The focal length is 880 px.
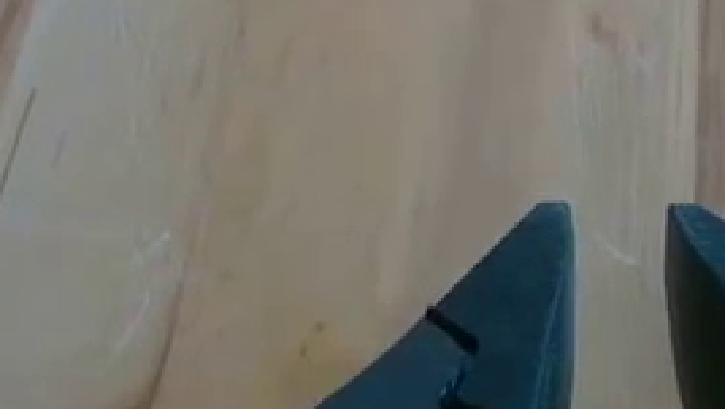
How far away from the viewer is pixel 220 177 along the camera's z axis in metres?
0.222

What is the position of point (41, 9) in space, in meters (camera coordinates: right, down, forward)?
(-0.073, -0.046, 0.222)

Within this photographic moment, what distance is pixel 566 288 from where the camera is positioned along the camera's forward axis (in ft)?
0.285

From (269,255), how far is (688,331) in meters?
0.136

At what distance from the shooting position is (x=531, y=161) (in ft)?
0.777

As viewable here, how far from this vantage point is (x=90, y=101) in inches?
8.65

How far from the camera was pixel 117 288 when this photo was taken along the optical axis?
0.699 ft

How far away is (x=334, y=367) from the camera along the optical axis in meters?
0.218

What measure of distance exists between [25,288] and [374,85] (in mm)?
90

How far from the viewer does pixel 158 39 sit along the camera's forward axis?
22.5 centimetres

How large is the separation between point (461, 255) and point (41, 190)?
0.317ft

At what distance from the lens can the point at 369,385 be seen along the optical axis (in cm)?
6.8

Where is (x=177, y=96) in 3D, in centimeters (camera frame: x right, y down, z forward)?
(-4.3, -2.6, 22.4)

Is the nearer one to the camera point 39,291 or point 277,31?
point 39,291

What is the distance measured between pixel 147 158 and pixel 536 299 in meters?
0.155

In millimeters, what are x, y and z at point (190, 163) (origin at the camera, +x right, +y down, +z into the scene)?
(-39, -10, 221)

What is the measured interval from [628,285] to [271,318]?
0.093m

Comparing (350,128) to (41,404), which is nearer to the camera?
(41,404)

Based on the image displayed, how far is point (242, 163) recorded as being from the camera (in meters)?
0.223

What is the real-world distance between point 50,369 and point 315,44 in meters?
0.094
